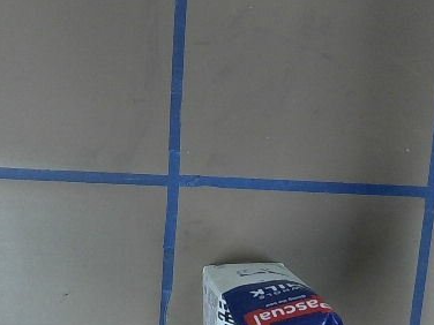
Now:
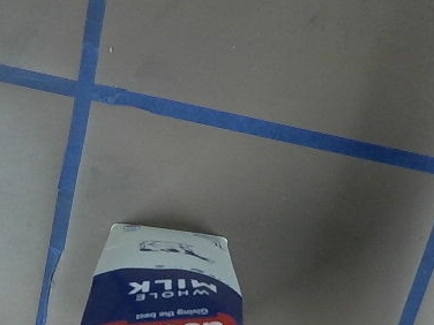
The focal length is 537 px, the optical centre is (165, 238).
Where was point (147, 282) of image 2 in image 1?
[260, 289]
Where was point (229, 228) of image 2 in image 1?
[283, 256]
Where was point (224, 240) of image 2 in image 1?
[282, 264]
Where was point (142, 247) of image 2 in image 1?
[240, 274]
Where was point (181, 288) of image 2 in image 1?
[283, 288]
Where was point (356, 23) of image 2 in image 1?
[343, 109]
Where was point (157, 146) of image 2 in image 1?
[226, 209]
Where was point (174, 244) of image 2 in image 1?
[259, 269]
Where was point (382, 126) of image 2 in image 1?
[373, 171]
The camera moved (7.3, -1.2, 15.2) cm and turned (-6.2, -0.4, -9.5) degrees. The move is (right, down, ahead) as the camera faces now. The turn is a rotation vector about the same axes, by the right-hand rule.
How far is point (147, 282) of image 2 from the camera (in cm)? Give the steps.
Match in image 1: (260, 289)
Lens distortion: small
Without the rotation = (260, 289) rotated by (6.2, 0.4, 9.5) degrees = (258, 246)
Disparity in x = 258 - 147 = 111 px
Pixels from centre = 258 - 165 = 93 px
Depth = (focal length × move right - pixels from centre × move ahead) / disparity = (537 × 7.3 - 93 × 15.2) / 111 = (3920.1 - 1413.6) / 111 = 2506.5 / 111 = 22.6 cm
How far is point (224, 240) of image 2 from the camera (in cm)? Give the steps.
Match in image 1: (282, 264)
Lens distortion: small
Without the rotation = (282, 264) rotated by (6.2, 0.4, 9.5) degrees = (285, 225)
Disparity in x = 285 - 224 = 61 px
Pixels from centre = 285 - 165 = 120 px
Depth = (focal length × move right - pixels from centre × move ahead) / disparity = (537 × 7.3 - 120 × 15.2) / 61 = (3920.1 - 1824) / 61 = 2096.1 / 61 = 34.4 cm
